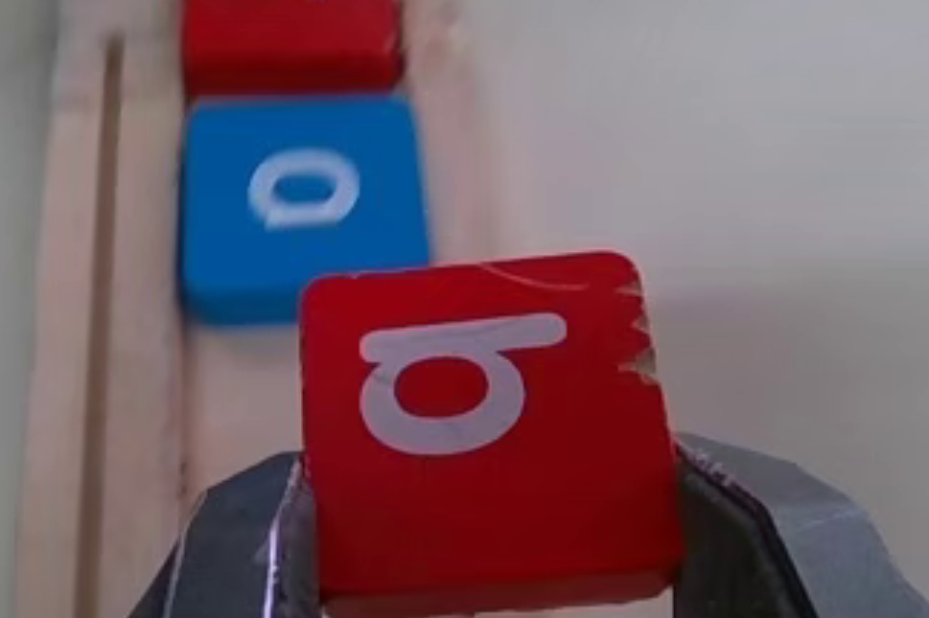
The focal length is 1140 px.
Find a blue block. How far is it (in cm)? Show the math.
Pixel: (303, 185)
Opposite edges: (182, 215), (424, 203)
Size in the image = √((424 − 182)² + (215 − 203)²) = 242 px
Actual size ≈ 3.2 cm
Depth = focal length × actual size / size in the image = 1140 × 3.2 / 242 = 15.1 cm
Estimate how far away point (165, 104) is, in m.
0.167
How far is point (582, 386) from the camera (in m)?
0.098
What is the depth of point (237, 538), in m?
0.081
